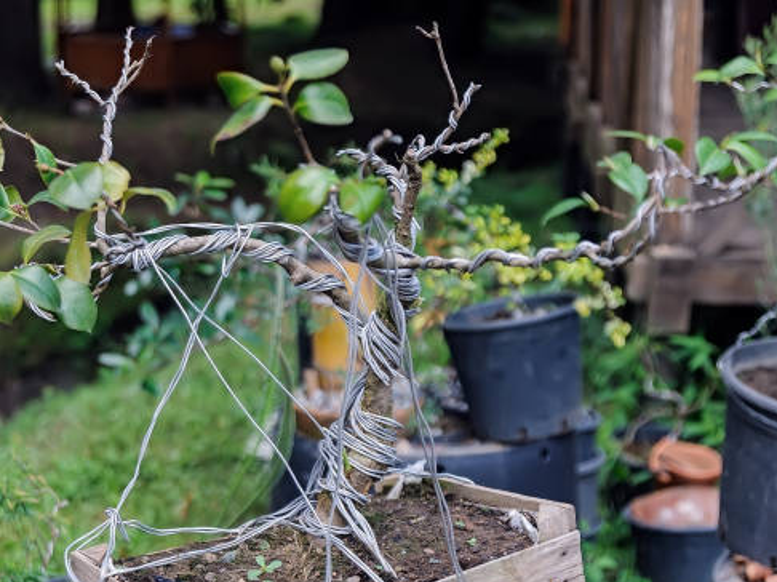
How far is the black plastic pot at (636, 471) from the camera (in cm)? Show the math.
Endpoints: (669, 423), (612, 511)
Real size ≈ 44.9 cm
Apparent size = √((669 − 612)² + (511 − 423)²) = 105 px
Focal length ≈ 1170 px
Depth = focal length × real size ÷ apparent size = 1170 × 44.9 ÷ 105 = 500.3 cm
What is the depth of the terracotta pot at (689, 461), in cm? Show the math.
Endpoints: (647, 460), (722, 461)
Real size ≈ 30.3 cm
Apparent size = √((722 − 647)² + (461 − 460)²) = 75 px
Depth = focal length × real size ÷ apparent size = 1170 × 30.3 ÷ 75 = 472.7 cm
